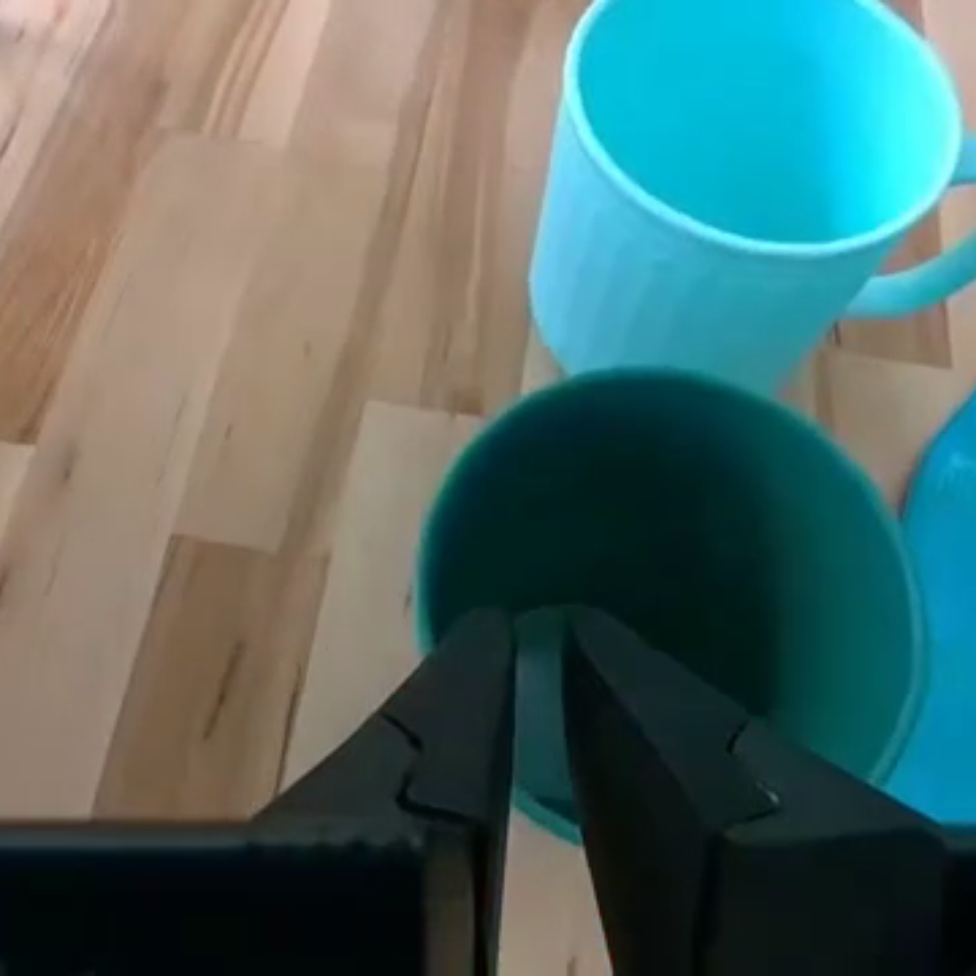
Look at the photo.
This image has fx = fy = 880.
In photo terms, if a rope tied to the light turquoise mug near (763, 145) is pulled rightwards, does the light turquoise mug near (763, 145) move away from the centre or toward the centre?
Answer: Away from the centre.
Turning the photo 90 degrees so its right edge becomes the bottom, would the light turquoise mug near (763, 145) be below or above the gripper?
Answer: Below.
